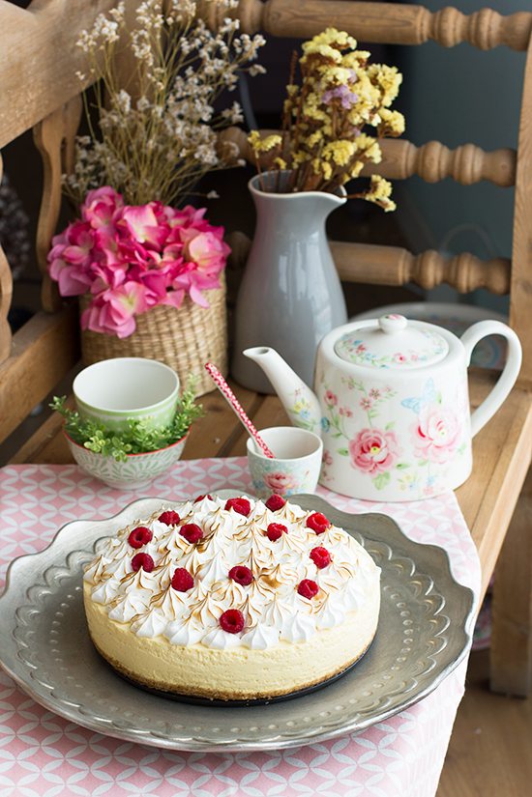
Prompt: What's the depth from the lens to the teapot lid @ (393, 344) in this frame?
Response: 1.4 m

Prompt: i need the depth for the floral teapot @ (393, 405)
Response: 1.4 m

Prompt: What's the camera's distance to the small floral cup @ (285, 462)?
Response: 1.4 m

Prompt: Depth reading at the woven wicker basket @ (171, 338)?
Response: 1.6 m

